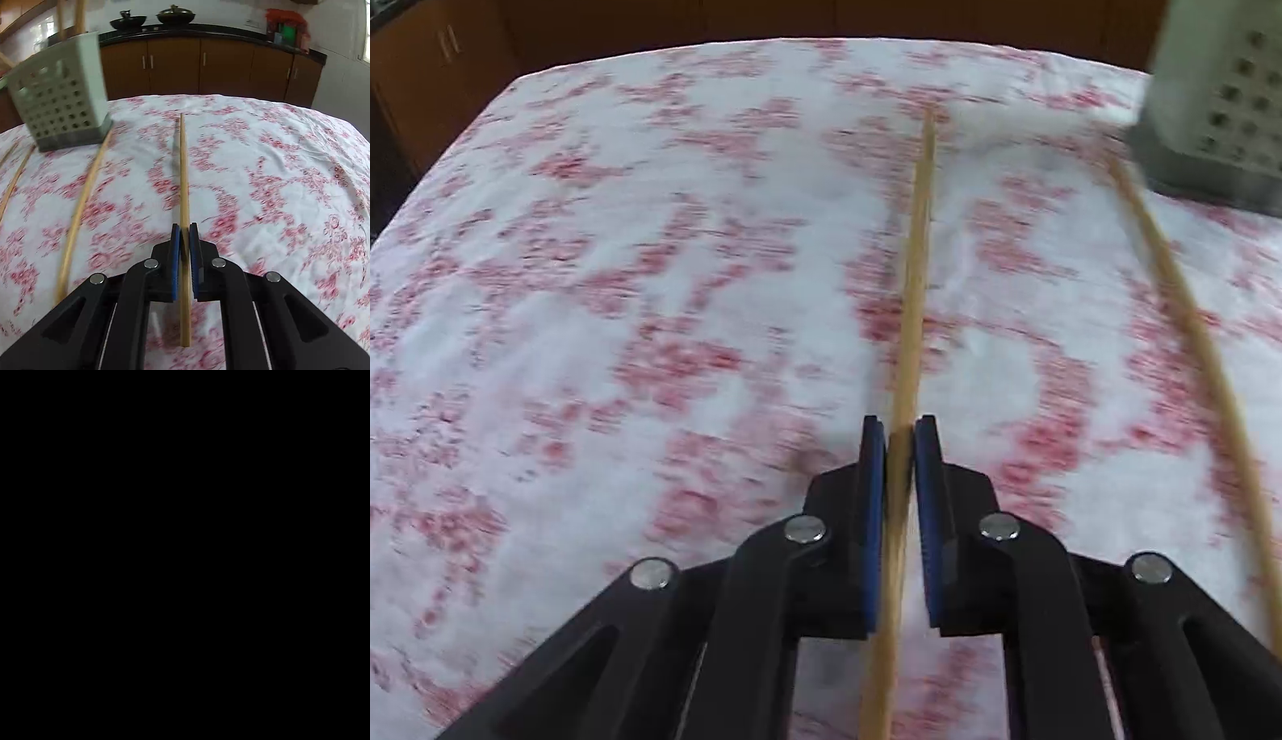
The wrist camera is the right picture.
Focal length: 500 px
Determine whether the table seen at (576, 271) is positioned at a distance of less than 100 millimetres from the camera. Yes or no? No
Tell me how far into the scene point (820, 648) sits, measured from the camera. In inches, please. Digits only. 4.1
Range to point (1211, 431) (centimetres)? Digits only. 11.8
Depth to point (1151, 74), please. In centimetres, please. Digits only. 16.2
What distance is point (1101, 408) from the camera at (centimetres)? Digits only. 12.7
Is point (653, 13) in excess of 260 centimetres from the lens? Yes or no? No
